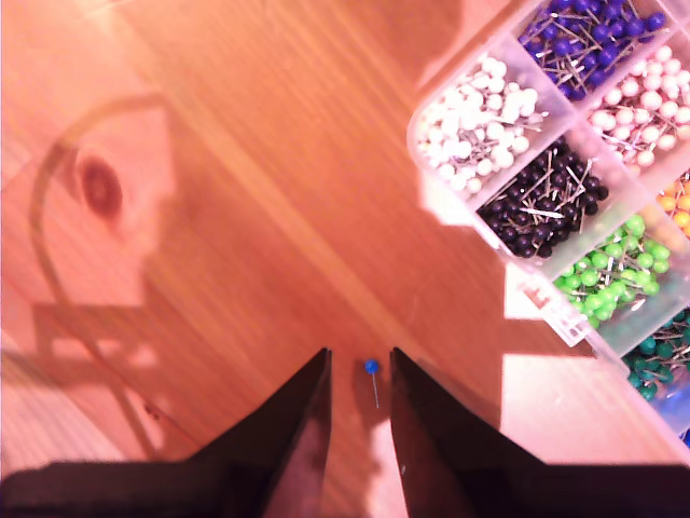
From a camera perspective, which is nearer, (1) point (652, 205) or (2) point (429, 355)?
(1) point (652, 205)

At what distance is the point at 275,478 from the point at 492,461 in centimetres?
3.4

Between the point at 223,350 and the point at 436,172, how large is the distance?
0.081 m

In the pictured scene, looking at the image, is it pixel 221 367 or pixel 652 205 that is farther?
pixel 221 367

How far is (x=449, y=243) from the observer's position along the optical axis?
0.447 feet

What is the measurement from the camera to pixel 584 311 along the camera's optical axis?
127 millimetres

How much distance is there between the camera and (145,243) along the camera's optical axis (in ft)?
0.468

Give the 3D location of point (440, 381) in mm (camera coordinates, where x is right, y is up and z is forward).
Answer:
(26, -35, 143)

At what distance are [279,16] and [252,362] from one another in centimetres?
9.7

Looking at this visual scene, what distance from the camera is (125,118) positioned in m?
0.137

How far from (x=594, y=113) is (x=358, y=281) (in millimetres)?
74

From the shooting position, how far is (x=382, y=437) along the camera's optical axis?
0.147 meters

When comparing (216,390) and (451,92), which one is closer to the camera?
(451,92)

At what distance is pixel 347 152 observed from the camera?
134 millimetres

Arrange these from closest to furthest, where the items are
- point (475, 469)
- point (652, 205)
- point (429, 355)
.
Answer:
1. point (475, 469)
2. point (652, 205)
3. point (429, 355)

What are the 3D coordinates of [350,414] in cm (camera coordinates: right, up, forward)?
(0.0, -4.6, 14.7)

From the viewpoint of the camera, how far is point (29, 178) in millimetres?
142

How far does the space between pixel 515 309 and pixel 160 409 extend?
111mm

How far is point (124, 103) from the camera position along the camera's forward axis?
5.38 inches

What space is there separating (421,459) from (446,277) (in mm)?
56

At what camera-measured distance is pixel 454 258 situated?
5.38 inches

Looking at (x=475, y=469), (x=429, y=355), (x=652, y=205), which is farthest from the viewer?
(x=429, y=355)

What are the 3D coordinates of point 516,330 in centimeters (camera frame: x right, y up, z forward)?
(4.7, -2.0, 13.9)
